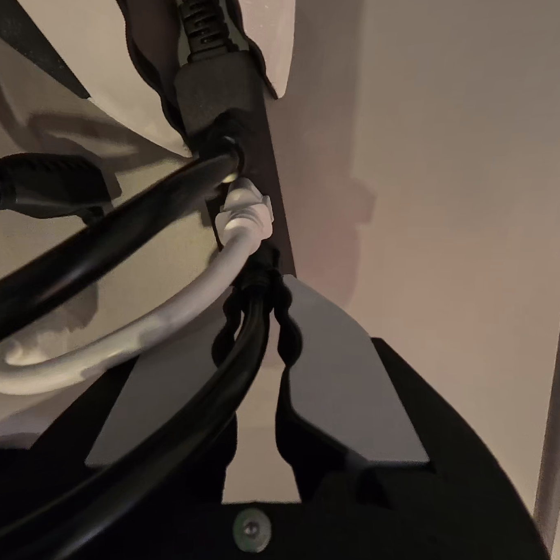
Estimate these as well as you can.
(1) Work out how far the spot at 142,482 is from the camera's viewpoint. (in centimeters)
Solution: approximately 5.8 centimeters
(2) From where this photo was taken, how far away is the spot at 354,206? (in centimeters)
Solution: approximately 19.8 centimeters
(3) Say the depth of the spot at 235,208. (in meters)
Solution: approximately 0.131 meters
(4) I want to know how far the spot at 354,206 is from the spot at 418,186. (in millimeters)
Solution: approximately 37 millimeters
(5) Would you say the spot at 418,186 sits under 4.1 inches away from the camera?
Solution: no
